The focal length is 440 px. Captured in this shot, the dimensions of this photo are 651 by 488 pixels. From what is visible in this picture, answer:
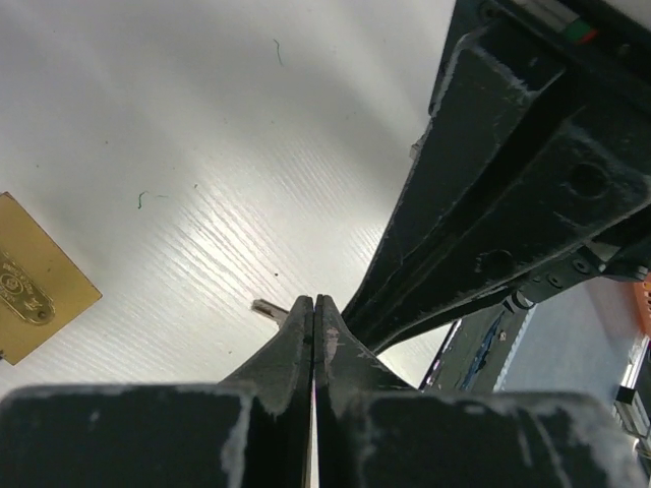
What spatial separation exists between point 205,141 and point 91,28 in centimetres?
8.2

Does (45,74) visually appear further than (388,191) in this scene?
No

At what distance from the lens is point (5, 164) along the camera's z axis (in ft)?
0.677

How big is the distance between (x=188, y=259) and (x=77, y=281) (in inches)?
2.58

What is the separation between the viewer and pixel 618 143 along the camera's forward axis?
0.272 ft

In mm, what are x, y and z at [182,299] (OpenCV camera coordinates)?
(-88, 34, 268)

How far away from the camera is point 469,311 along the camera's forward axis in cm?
16.8

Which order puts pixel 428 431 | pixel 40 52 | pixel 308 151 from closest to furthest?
1. pixel 428 431
2. pixel 40 52
3. pixel 308 151

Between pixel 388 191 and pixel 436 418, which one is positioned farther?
pixel 388 191

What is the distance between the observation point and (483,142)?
10.2 cm

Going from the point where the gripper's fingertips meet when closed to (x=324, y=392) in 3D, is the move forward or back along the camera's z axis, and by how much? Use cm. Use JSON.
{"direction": "back", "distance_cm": 7.7}

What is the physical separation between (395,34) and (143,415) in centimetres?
38.8

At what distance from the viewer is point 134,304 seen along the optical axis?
0.819 feet

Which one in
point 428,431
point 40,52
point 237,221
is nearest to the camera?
point 428,431

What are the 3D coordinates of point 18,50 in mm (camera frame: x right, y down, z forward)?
(-146, -92, 206)

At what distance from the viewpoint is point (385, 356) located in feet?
1.277

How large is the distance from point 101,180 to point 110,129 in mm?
28

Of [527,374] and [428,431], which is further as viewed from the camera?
[527,374]

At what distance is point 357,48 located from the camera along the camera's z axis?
340 mm

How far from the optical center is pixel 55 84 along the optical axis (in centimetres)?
21.7

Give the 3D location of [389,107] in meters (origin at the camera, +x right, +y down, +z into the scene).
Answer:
(0.053, -0.114, 0.366)

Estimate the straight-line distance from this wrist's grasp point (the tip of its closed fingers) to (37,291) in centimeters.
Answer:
14.4

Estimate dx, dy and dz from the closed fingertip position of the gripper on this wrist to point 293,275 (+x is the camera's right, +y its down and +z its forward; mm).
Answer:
(-20, 3, 170)

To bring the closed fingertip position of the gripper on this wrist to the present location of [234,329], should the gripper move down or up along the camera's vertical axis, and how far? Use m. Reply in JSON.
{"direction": "down", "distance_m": 0.038}

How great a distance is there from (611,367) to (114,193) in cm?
83.3

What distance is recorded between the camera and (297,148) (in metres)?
0.312

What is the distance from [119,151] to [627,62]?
230mm
